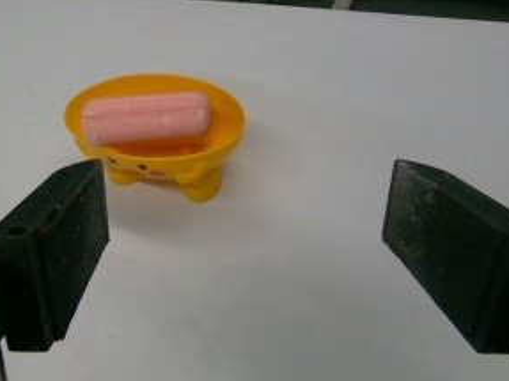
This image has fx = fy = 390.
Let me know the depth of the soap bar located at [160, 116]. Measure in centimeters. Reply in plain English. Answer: The depth of the soap bar located at [160, 116] is 22.3 centimeters.
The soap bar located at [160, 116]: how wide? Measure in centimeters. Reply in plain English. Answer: The width across the soap bar located at [160, 116] works out to 2.6 centimeters.
